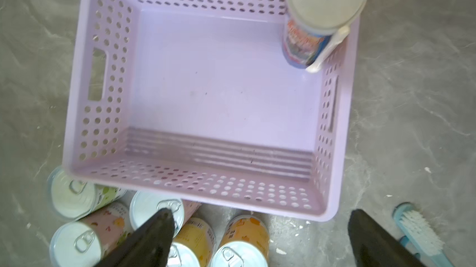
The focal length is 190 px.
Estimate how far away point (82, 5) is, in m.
0.239
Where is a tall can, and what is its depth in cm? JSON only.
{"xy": [147, 202], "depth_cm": 25.3}
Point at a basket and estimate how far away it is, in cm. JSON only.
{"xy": [204, 123], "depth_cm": 30.8}
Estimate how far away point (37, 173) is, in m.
0.330
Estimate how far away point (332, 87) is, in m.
0.252
